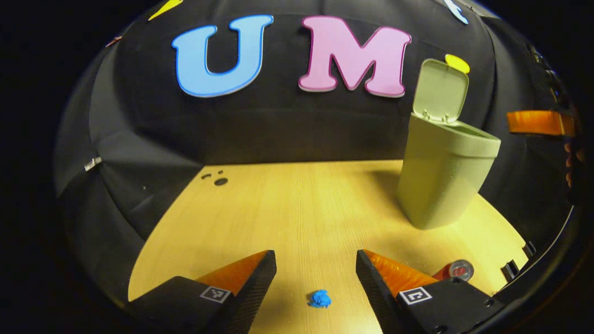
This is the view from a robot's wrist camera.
need distance the point at column 424, row 270 to the point at column 324, row 278
(Unit: m)
Answer:
0.204 m.
I want to know how far the point at column 416, row 107 is from the camera. (Unit: m)
Answer:
0.360 m.
So how far away from us is the point at column 424, row 270 in this picture in m?
Answer:
0.225 m.
camera to the point at column 316, row 45 distance pls
(Unit: m)
Answer:
0.391 m.
How distant is the point at column 298, row 280 from the point at column 267, row 201 in m?
Answer:
0.272 m.
Which of the two, the point at column 324, row 278 or the point at column 267, row 201, is further from the camera?
Answer:
The point at column 267, row 201.
depth of the point at column 312, row 94
(Unit: m)
Answer:
0.497 m.
For this image, determine the depth of the point at column 298, row 280. (Unit: m)
Answer:
0.260 m.
